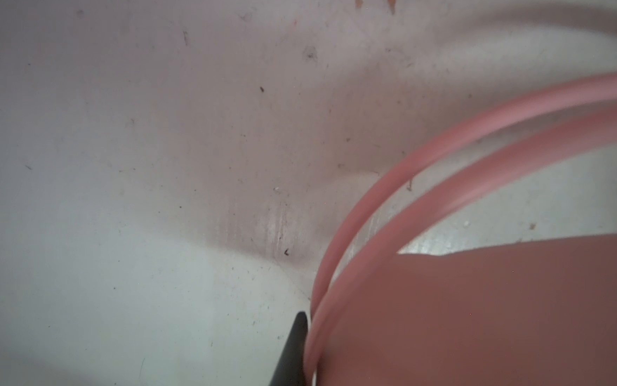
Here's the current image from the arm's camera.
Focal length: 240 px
Tell which is farther away: pixel 73,338 or pixel 58,238.

Pixel 73,338.

Tell which is farther away: pixel 87,183 or pixel 129,311.

Pixel 129,311.

What is the depth value of pixel 290,277? In cm, please.

12.5 centimetres.

What distance separates pixel 58,238 from pixel 129,311? In cm, please.

5.6 centimetres.

